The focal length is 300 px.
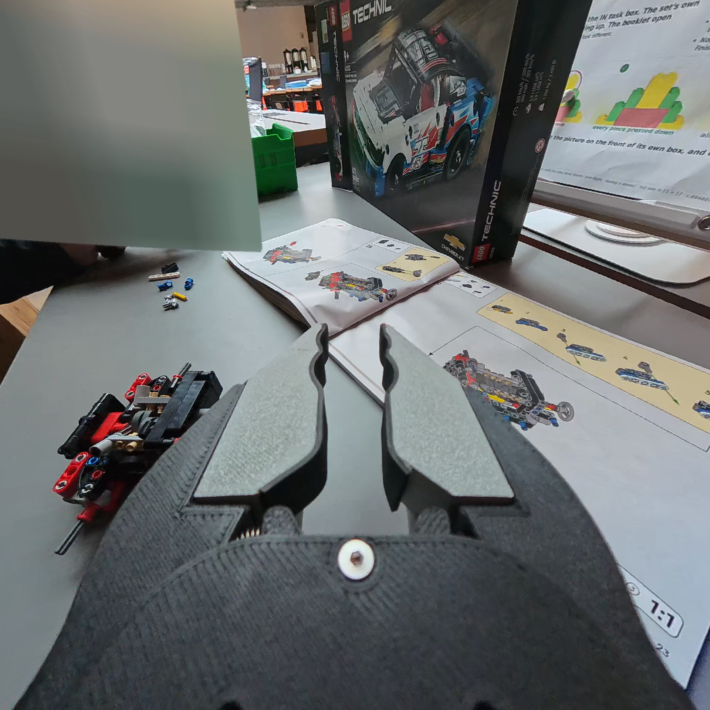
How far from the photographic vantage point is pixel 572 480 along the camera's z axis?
0.17 metres

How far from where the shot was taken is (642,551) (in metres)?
0.14

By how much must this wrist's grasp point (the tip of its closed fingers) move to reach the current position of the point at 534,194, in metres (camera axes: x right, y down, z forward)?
(0.201, -0.165, 0.180)

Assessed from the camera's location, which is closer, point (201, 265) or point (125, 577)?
point (125, 577)

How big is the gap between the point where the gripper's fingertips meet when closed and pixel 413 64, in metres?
0.37

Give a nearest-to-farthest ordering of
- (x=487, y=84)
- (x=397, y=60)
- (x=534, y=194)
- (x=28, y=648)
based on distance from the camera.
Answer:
(x=28, y=648) → (x=487, y=84) → (x=534, y=194) → (x=397, y=60)

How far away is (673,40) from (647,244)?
0.19m

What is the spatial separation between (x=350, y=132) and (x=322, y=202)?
0.415ft

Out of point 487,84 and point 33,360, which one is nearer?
point 487,84

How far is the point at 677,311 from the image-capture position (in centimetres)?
27.0

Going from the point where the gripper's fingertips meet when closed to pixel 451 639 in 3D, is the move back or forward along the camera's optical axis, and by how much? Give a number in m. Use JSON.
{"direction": "back", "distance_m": 0.111}

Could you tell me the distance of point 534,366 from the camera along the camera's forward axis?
22.9cm

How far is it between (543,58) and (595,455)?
11.81 inches

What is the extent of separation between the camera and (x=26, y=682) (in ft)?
0.42

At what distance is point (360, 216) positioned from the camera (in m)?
0.50

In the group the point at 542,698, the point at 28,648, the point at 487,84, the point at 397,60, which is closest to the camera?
the point at 542,698

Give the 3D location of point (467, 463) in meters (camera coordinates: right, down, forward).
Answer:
(0.027, 0.026, 0.071)

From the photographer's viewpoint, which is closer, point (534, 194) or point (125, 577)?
point (125, 577)

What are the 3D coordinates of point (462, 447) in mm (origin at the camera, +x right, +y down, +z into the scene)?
(27, 23, 75)

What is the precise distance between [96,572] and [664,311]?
401 mm

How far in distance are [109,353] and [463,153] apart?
404 mm

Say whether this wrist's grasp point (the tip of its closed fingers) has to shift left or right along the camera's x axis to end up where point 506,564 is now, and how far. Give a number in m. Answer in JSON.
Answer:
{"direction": "right", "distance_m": 0.025}

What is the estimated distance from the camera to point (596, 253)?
1.150ft

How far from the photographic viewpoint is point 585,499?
16.0 centimetres

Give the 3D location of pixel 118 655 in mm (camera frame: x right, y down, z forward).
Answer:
(-32, 40, 40)

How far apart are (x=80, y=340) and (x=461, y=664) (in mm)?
403

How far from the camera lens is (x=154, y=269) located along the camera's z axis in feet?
1.37
